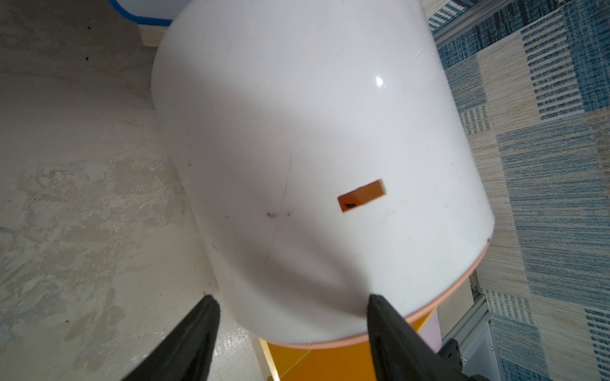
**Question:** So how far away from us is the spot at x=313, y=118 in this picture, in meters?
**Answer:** 0.09 meters or so.

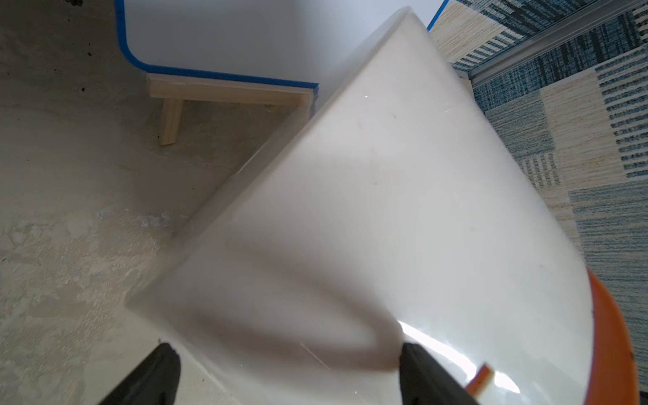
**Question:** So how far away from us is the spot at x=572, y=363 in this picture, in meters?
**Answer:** 0.13 meters or so.

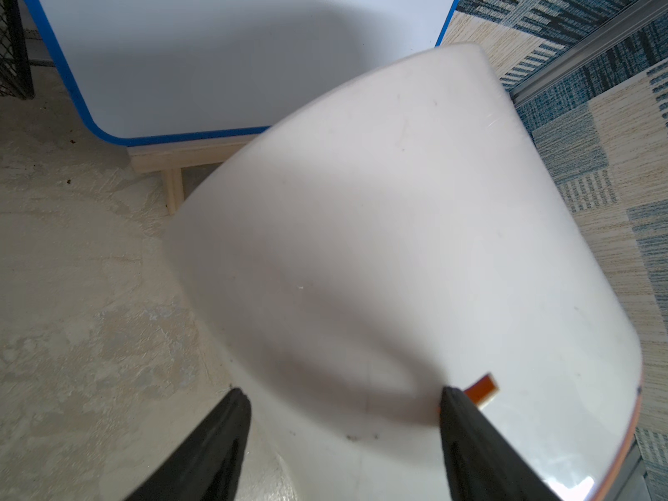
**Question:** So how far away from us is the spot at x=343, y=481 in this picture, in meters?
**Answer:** 0.10 meters or so.

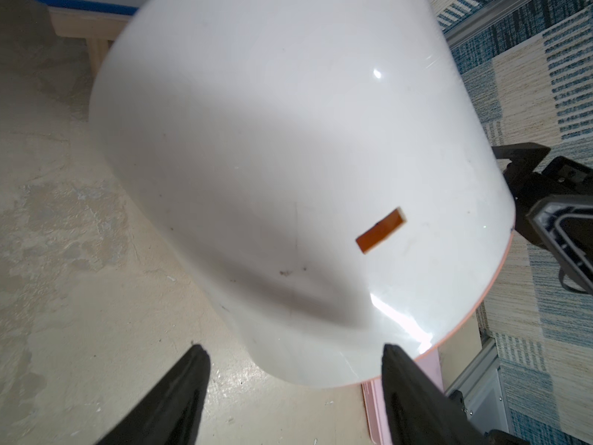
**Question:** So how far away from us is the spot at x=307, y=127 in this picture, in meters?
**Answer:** 0.09 meters or so.

